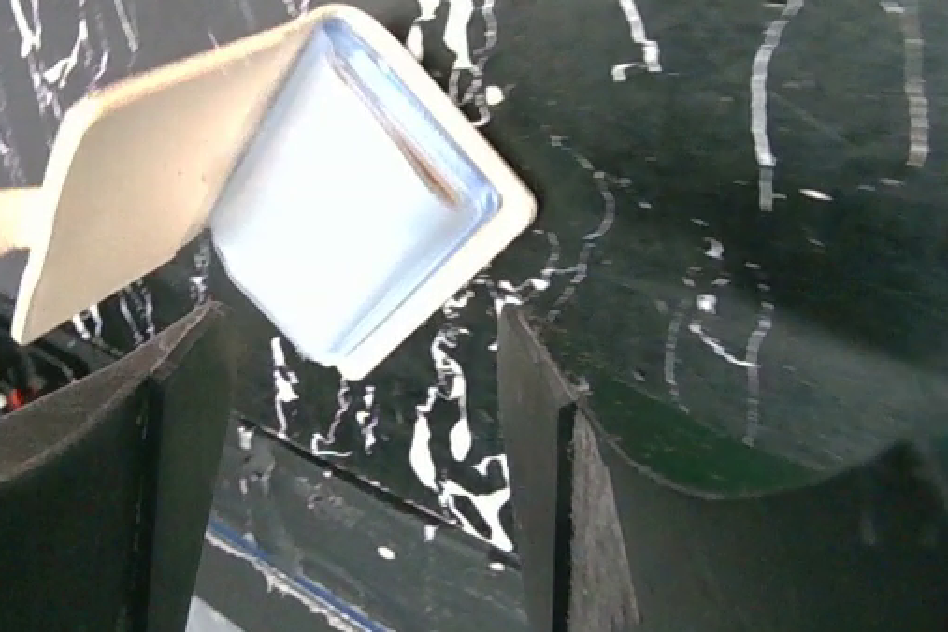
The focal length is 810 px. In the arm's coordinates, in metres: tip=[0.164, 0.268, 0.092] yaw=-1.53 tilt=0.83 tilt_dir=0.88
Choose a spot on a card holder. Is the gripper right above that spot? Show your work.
Card holder: pixel (358, 199)
Going straight down, the gripper lands at: (564, 210)
Gap right in the image ≈ -0.057 m
Gap up in the image ≈ -0.006 m
Image right, in the arm's axes = (cos(yaw), sin(yaw)) = (cos(-1.53), sin(-1.53)) = (0.041, -0.999)
Image up, in the arm's axes = (-sin(yaw), cos(yaw)) = (0.999, 0.041)
Move = gap right * image right + gap up * image up = -0.057 * (0.041, -0.999) + (-0.006) * (0.999, 0.041) = (-0.008, 0.057) m
Goal = tip + move = (0.164, 0.268) + (-0.008, 0.057) = (0.156, 0.325) m
Distance to move = sqrt((-0.008)^2 + 0.057^2) = 0.058 m
Lined up (within 0.02 m)? 0.058 >= 0.02, so no
